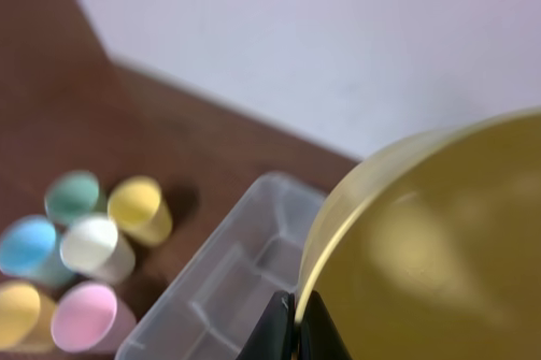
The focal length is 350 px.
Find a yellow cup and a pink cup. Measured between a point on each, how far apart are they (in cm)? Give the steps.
Yellow cup: at (14, 310), depth ≈ 43.9 cm
Pink cup: at (94, 320), depth ≈ 43.4 cm
Difference across the image ≈ 10.5 cm
Depth difference = 43.9 − 43.4 = 0.5 cm
Distance = √(difference across the image² + depth difference²) = √(10.5² + 0.5²) = 10.5 cm
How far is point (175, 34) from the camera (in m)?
0.630
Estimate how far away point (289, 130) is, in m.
0.658
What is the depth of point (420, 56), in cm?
39.9
